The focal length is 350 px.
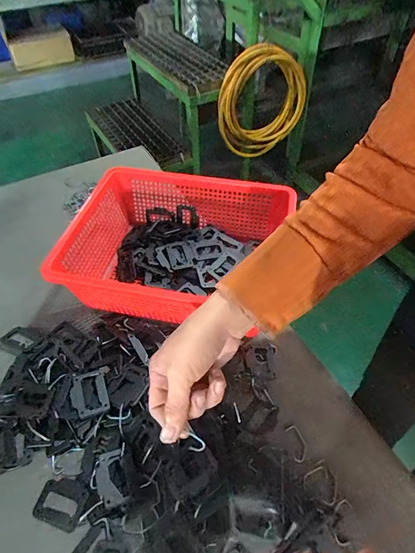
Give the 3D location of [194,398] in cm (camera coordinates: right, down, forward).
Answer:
(-1.1, 10.3, 29.6)

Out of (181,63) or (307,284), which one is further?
(181,63)

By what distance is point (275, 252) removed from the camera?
30.4cm

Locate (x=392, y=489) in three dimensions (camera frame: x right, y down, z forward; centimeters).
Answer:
(19.6, 22.5, 37.3)

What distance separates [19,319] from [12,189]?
0.315m

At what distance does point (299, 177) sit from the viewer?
6.499 ft

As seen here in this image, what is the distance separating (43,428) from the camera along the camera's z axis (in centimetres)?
39.8

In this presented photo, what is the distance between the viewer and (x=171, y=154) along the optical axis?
57.56 inches

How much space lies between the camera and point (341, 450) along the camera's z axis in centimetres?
39.4

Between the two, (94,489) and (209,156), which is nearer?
(94,489)

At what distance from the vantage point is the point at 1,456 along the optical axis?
1.276 ft

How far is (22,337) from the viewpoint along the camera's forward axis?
464 mm

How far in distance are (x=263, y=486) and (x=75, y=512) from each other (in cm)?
19.2

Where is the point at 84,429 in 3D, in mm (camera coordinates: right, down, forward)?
(-137, 170, 393)

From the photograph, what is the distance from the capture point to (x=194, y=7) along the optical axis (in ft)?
6.940

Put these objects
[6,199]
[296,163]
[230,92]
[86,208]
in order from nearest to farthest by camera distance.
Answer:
[86,208] < [6,199] < [230,92] < [296,163]

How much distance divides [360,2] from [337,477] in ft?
8.822

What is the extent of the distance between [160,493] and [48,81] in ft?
8.451

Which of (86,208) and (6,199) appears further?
(6,199)

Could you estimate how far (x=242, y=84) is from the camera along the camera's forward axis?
132.4 centimetres

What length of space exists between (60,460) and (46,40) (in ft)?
8.576

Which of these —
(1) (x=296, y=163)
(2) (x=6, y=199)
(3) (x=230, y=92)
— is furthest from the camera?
(1) (x=296, y=163)

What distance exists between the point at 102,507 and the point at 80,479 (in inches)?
1.60
